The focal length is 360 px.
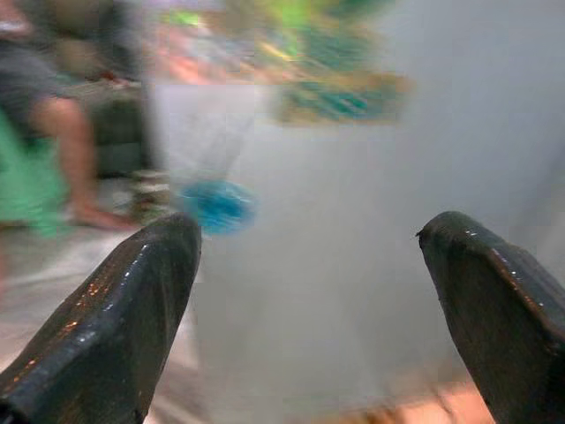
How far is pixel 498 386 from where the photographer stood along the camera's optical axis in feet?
0.234

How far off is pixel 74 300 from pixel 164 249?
20 mm

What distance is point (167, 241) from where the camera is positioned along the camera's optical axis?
7.9 centimetres

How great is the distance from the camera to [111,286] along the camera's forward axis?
6.4 centimetres

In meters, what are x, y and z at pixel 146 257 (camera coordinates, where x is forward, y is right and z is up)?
(0.071, -0.027, -0.010)

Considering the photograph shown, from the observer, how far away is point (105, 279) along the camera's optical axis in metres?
0.065

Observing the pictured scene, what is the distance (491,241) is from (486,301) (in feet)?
0.042

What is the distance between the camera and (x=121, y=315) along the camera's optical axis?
61mm

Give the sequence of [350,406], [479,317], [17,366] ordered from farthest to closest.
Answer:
1. [350,406]
2. [479,317]
3. [17,366]

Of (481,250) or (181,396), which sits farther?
(181,396)

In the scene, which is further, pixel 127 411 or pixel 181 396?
pixel 181 396

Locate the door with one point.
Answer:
(353,176)

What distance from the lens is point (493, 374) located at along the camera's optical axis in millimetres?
72

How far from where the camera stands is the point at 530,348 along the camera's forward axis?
0.062 metres

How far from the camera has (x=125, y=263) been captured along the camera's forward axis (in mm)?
68

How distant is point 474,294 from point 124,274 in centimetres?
7.2

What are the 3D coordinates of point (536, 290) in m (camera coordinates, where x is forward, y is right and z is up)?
(0.064, 0.046, -0.015)
